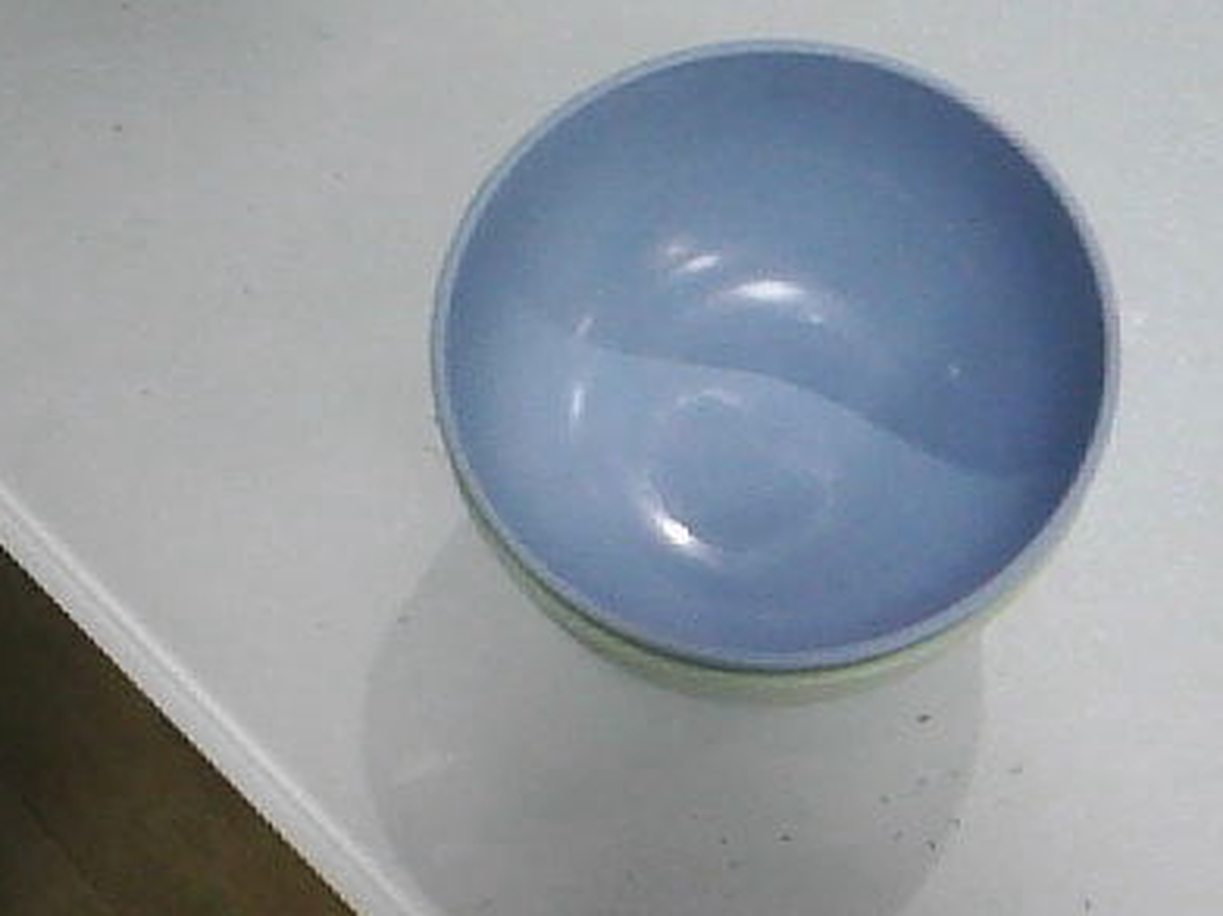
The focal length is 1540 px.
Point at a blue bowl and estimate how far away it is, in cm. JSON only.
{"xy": [774, 326], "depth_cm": 36.2}
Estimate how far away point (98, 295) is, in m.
0.399
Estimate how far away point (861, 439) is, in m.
0.356
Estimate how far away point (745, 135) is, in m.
0.337
